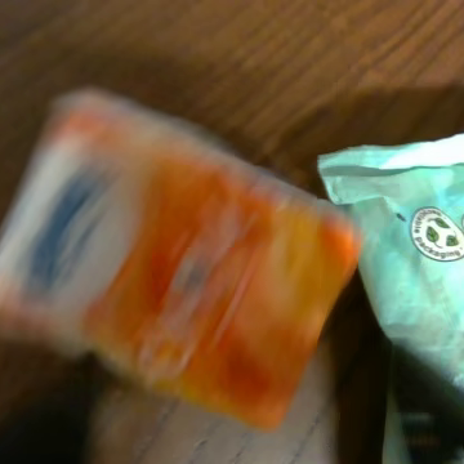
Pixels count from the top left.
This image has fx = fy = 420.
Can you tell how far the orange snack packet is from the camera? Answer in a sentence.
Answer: It's roughly 90 mm from the lens.
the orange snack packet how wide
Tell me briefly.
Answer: Around 73 mm, I'd say.
